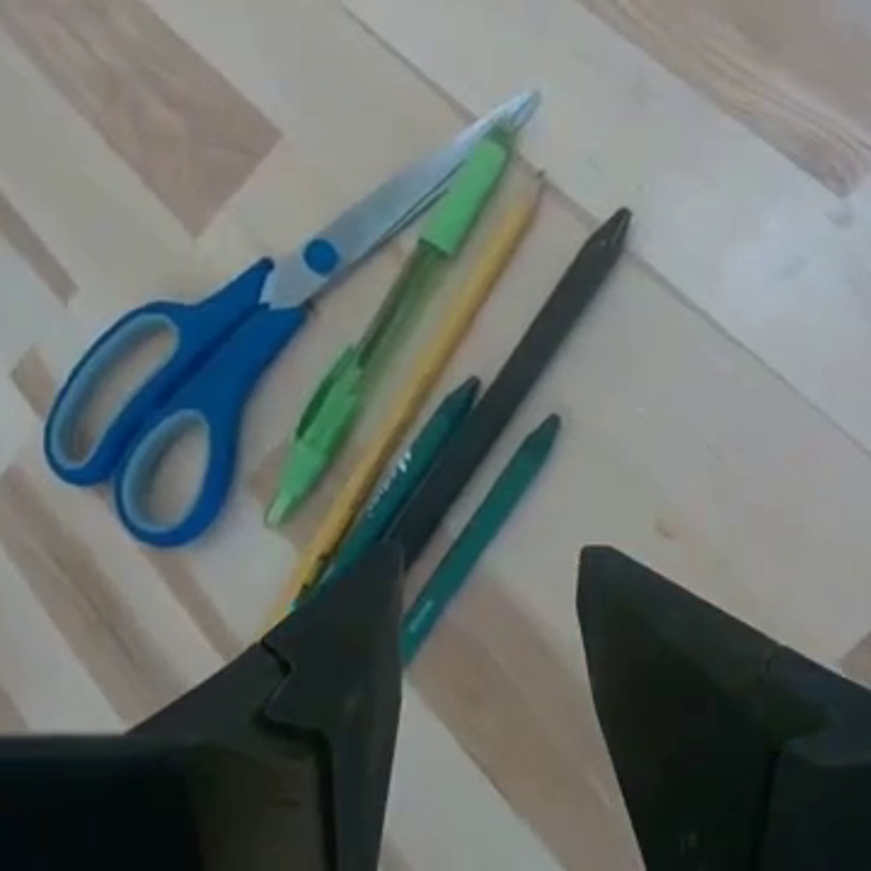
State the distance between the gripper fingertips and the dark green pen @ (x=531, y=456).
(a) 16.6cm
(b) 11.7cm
b
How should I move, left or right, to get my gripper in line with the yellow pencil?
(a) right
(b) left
a
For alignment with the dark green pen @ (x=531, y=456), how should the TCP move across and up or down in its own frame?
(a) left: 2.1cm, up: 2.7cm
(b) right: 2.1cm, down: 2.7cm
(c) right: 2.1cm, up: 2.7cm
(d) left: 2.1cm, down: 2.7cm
b
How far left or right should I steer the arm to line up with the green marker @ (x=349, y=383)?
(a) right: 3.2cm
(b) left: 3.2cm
b
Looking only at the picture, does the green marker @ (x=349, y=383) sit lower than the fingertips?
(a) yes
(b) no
b
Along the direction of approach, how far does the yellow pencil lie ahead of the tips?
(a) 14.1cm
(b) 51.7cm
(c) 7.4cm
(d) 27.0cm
a
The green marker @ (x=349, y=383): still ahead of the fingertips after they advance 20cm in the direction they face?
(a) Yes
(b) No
b
